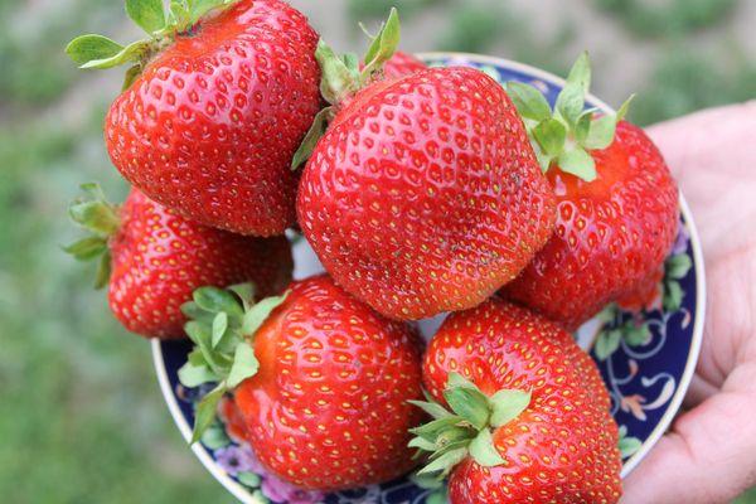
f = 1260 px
The green calyx at 347,78 — how long is it?
0.041 metres.
How wide should I open the fingers to get around the plate rim at 645,445?
0.133 metres.
Teleop here, how wide is the strawberry at 420,185 so I can set the jaws?
0.050 metres.
What depth would a depth sensor at the camera report for the plate rim at 645,445?
0.295 metres.
